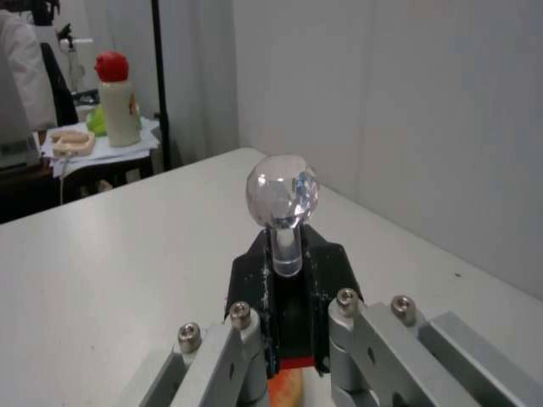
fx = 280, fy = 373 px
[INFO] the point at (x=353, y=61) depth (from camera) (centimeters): 40.9
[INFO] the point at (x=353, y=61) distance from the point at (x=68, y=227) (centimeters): 49.4
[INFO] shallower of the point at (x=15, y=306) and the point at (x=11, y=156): point at (x=15, y=306)
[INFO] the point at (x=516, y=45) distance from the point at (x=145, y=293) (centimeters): 45.3
